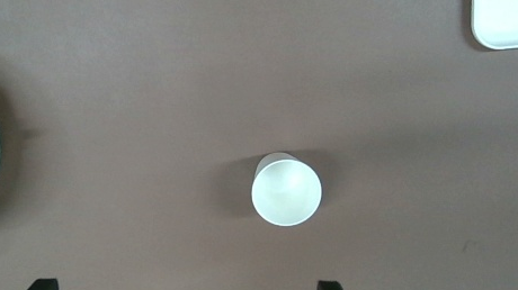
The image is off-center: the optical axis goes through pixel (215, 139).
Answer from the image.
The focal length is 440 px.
Express the location of the white cup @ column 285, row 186 relative to the camera as a 3D vector in inches, with the axes being x right, y down, z forward.
Answer: (3.1, 2.0, 19.1)
